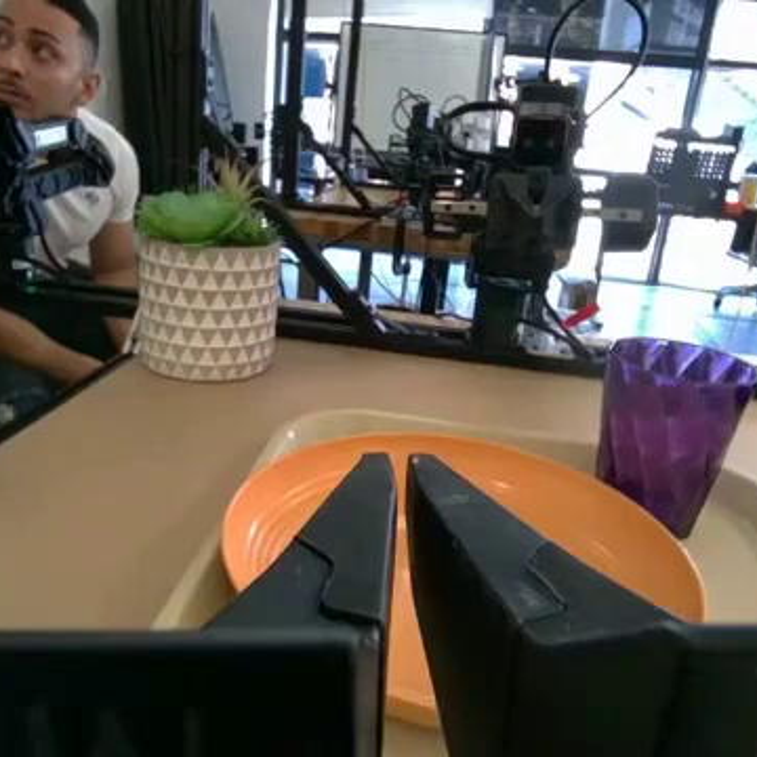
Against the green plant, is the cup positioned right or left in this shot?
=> right
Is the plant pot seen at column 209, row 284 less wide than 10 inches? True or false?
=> true
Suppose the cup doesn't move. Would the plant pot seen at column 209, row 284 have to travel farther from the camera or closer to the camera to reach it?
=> closer
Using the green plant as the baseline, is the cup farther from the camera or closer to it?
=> closer
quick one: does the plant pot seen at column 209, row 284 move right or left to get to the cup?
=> right
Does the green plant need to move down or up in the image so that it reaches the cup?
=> down
